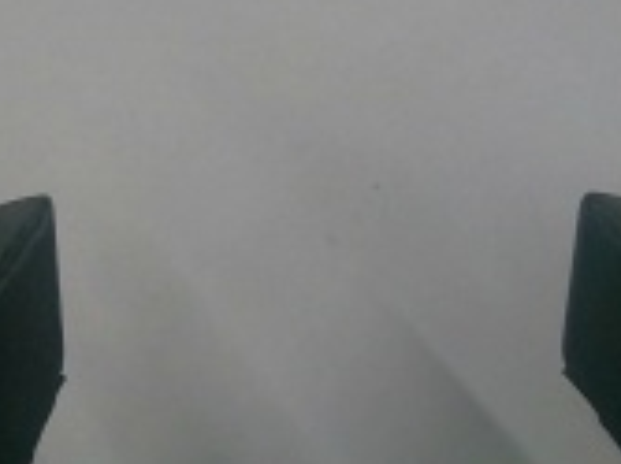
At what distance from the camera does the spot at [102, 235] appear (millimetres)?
around 142 mm
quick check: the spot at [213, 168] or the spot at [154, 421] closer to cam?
the spot at [154, 421]
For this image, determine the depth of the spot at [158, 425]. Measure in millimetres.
around 125 mm
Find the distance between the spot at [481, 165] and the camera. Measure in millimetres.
around 147 mm
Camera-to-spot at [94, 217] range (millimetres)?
around 144 mm
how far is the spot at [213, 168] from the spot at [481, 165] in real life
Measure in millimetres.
around 48 mm
